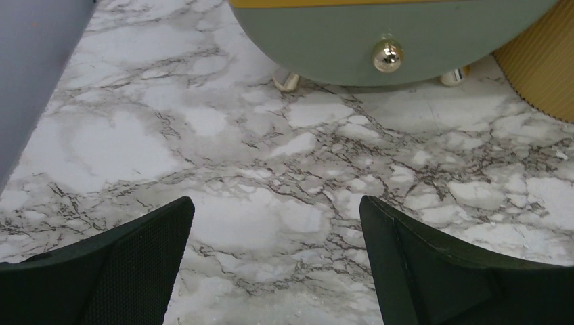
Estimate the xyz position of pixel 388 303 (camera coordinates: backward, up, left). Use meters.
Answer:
(-0.111, -0.053, -0.038)

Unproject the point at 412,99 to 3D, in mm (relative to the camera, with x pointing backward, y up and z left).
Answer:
(-269, 62, -113)

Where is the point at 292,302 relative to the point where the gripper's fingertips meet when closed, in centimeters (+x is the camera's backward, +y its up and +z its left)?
(-4.3, -7.1, -0.9)

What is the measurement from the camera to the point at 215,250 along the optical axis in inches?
8.30

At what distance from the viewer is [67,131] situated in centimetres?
26.9

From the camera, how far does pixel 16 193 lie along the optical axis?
240 millimetres

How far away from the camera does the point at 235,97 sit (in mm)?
280

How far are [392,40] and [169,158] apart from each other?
20.0 cm

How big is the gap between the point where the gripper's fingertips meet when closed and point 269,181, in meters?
0.09

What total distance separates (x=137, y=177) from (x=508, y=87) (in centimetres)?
34.2

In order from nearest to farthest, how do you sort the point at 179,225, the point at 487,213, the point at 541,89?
1. the point at 179,225
2. the point at 487,213
3. the point at 541,89

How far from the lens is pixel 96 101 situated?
0.28 m

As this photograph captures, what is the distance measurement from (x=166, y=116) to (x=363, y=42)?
0.18 m

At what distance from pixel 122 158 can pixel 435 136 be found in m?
0.27

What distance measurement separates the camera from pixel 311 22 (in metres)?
0.20

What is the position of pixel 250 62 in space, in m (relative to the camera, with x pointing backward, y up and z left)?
(-0.302, 0.107, 0.041)

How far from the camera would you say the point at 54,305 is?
61 mm

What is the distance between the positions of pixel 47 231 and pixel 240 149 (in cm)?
16.0

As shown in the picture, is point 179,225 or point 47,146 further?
point 47,146

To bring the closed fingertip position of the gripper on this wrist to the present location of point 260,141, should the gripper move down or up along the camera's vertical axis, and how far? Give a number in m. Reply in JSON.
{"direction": "up", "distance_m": 0.040}

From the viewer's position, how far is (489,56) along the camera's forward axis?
29.0 cm

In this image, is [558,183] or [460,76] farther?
[460,76]

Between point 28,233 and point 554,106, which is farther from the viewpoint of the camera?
point 554,106

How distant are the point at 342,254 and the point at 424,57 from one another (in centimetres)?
16.3

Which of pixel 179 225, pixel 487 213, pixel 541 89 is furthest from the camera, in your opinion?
pixel 541 89

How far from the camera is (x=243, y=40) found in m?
0.32

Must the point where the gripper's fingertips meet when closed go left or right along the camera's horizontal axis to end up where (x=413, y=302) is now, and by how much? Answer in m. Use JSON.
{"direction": "right", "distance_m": 0.046}
